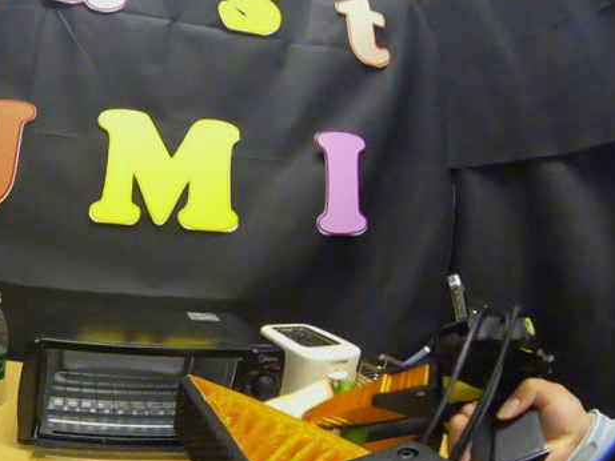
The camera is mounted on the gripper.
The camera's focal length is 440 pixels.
depth to the electric oven seen at (152, 375) (centimeters): 63.2
depth to the point at (35, 229) (centimeters): 73.5
depth to the point at (64, 459) (centimeters): 40.2
